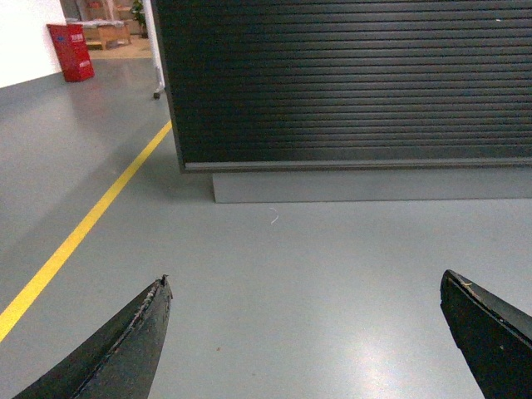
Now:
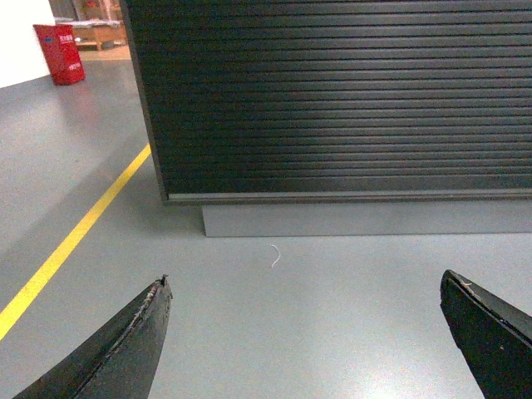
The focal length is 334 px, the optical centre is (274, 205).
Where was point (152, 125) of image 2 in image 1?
[174, 103]
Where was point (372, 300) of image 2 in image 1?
[360, 250]
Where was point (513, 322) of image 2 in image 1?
on the gripper
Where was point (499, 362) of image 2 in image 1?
on the gripper
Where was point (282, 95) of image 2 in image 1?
[283, 77]
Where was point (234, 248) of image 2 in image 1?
[242, 213]
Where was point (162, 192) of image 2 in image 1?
[180, 162]
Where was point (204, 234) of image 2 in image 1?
[214, 201]
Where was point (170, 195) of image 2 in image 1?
[187, 164]
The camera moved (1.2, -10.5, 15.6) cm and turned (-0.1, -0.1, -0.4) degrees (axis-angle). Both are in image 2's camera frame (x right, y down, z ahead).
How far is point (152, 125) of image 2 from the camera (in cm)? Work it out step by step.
Match in image 1: (174, 103)
Lens distortion: small
Corrected for the turn = (174, 103) rotated by (0.1, 0.1, 0.4) degrees = (175, 102)
Parallax in x = 175 - 152 = 23 px
Pixels from centre = 175 - 274 = -99 px
Depth = (focal length * move right - pixels from centre * move ahead) / parallax = (334 * 1.2 - (-99) * 15.6) / 23 = (400.8 - (-1544.4)) / 23 = 1945.2 / 23 = 84.6 cm
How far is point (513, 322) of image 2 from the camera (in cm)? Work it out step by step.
Match in image 1: it moves with the camera, so can't triangulate
Depth by eye ≈ 7.5 cm
